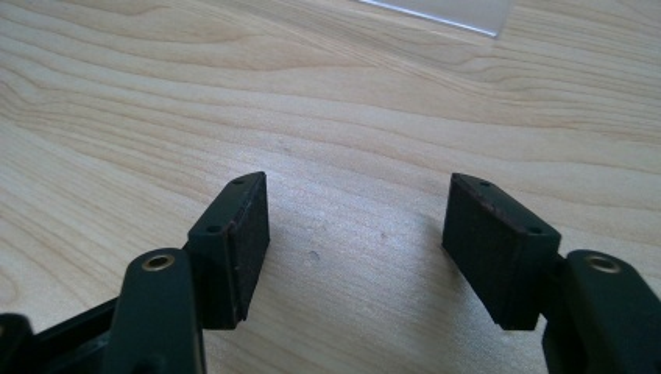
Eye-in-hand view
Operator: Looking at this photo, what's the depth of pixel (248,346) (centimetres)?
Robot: Pixel (248,346) sits about 9.0 centimetres away.
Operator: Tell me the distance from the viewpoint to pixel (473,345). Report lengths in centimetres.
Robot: 9.0 centimetres.
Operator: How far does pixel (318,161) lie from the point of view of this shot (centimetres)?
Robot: The depth is 11.9 centimetres.
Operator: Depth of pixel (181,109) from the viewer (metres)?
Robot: Approximately 0.131 metres.
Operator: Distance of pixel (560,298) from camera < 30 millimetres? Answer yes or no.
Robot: no
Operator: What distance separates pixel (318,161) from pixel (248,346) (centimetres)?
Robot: Approximately 6.2 centimetres.
